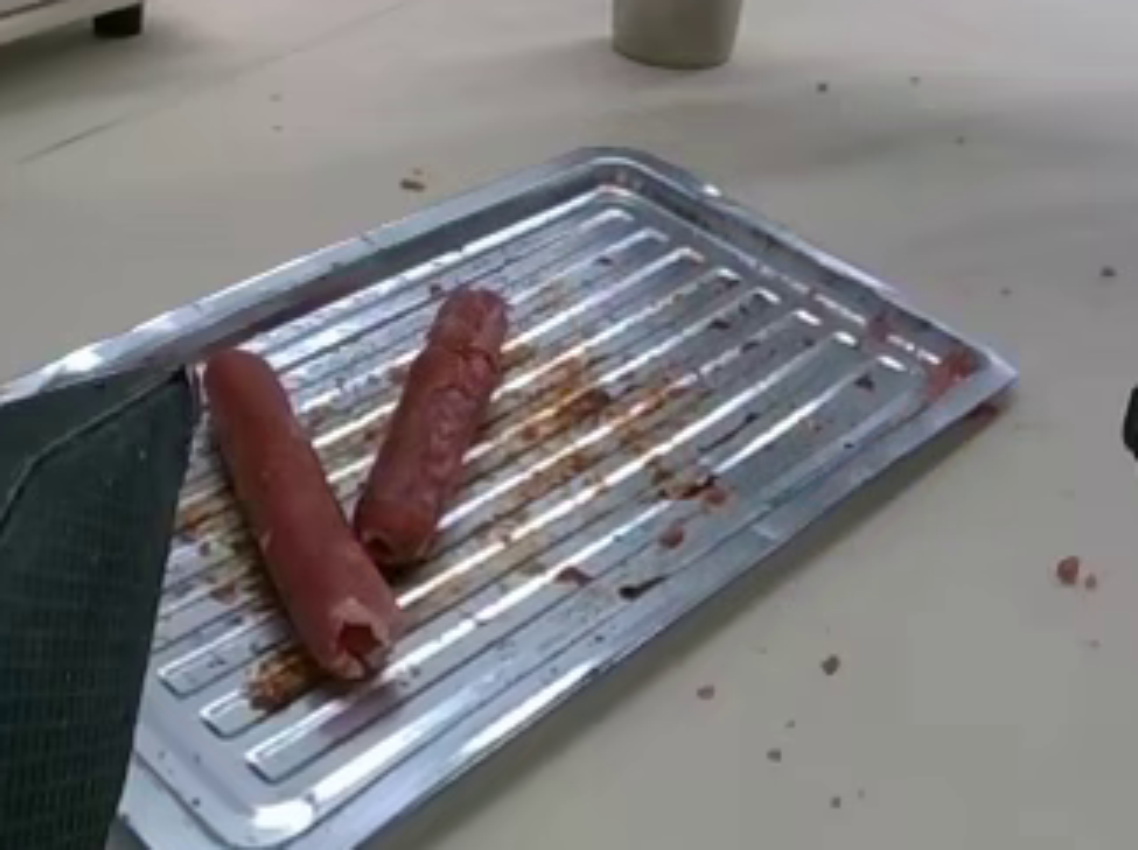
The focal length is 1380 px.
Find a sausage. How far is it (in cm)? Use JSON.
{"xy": [341, 610], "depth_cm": 23.4}
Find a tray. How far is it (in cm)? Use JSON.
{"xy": [705, 383], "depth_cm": 31.9}
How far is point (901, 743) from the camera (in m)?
0.229
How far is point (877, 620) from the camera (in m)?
0.254
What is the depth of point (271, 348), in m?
0.320
